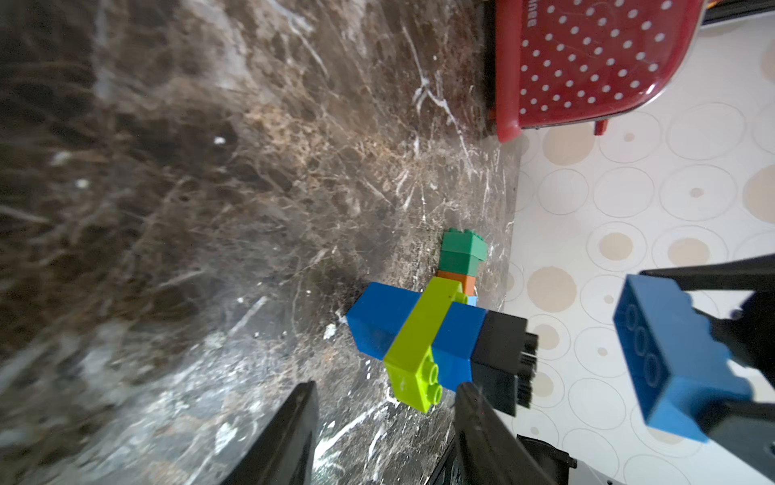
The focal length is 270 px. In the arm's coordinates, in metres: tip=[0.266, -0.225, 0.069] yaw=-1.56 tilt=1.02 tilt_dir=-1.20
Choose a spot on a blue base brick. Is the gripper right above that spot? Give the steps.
Blue base brick: pixel (378, 315)
Where the gripper would land: (276, 345)
Offset right in the picture ~ 0.054 m
Offset up in the picture ~ -0.002 m
Picture right, in the arm's axes = (cos(yaw), sin(yaw)) = (cos(-1.56), sin(-1.56)) = (0.011, -1.000)
Picture up, in the arm's axes = (-sin(yaw), cos(yaw)) = (1.000, 0.011)
Move = offset right * picture right + offset up * picture up = 0.054 * (0.011, -1.000) + (-0.002) * (1.000, 0.011) = (-0.001, -0.054) m
Goal = tip + move = (0.266, -0.225) + (-0.001, -0.054) = (0.265, -0.279) m
Length of the move = sqrt((-0.001)**2 + (-0.054)**2) = 0.054 m
Lined up (within 0.02 m)? 0.054 >= 0.02, so no
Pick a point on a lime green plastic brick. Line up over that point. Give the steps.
Lime green plastic brick: pixel (413, 369)
Where the gripper would land: (276, 345)
Offset right in the picture ~ 0.034 m
Offset up in the picture ~ -0.011 m
Picture right, in the arm's axes = (cos(yaw), sin(yaw)) = (cos(-1.56), sin(-1.56)) = (0.011, -1.000)
Picture up, in the arm's axes = (-sin(yaw), cos(yaw)) = (1.000, 0.011)
Move = offset right * picture right + offset up * picture up = 0.034 * (0.011, -1.000) + (-0.011) * (1.000, 0.011) = (-0.011, -0.034) m
Goal = tip + move = (0.266, -0.225) + (-0.011, -0.034) = (0.255, -0.259) m
Length of the move = sqrt((-0.011)**2 + (-0.034)**2) = 0.036 m
Lined up already (within 0.02 m)? 0.036 >= 0.02, so no
